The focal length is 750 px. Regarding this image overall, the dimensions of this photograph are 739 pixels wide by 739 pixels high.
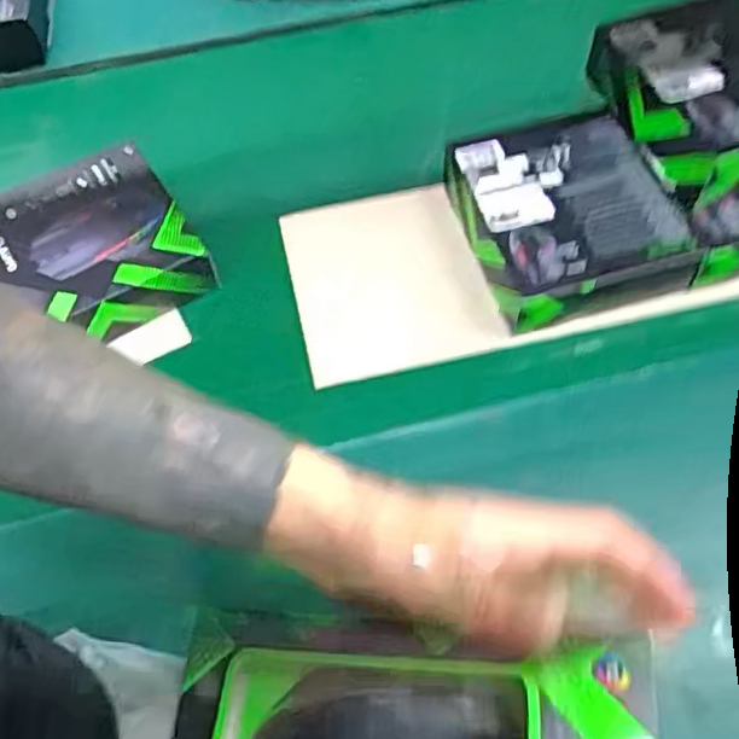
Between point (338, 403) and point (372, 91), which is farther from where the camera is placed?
point (372, 91)

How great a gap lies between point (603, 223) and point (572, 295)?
3.10 inches

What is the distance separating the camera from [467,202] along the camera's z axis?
0.663 metres

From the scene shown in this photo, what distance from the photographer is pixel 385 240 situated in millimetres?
687

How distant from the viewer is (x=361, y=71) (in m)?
0.883

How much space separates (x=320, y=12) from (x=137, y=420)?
69.7 centimetres

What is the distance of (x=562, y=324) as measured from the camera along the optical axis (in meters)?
0.642

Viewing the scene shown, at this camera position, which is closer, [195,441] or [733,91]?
[195,441]

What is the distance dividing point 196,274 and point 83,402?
1.103ft

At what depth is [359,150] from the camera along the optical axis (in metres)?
0.887

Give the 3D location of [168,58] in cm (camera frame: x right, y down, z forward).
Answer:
(-22.3, -34.4, 82.8)

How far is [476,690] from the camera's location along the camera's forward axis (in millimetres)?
285

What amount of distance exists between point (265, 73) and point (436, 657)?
28.39 inches

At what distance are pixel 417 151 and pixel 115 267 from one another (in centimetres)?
44.4

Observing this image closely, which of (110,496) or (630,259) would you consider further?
(630,259)

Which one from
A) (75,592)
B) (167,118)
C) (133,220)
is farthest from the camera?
(167,118)

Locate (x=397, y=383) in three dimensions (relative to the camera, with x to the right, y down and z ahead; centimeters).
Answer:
(2.4, 1.2, 62.5)

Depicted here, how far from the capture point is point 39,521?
1.850 ft

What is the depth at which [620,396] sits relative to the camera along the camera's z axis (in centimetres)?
61.7

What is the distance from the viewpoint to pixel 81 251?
24.94 inches

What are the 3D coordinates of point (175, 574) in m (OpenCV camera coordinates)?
(-0.149, 0.158, 0.576)

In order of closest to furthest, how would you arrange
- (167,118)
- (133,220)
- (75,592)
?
1. (75,592)
2. (133,220)
3. (167,118)
